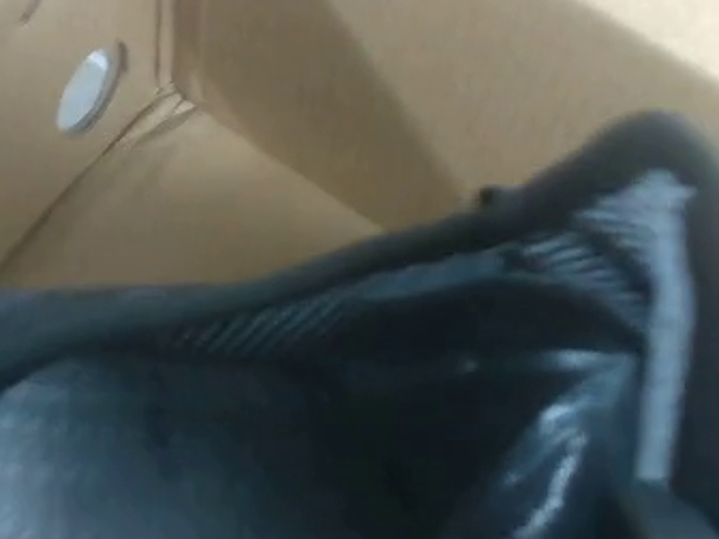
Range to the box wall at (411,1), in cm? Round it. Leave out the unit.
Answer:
30
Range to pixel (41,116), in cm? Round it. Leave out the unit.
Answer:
33
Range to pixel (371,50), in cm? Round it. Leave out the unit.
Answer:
32
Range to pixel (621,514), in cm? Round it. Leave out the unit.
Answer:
11
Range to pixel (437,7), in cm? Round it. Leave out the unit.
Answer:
29
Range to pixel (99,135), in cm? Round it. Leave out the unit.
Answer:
37
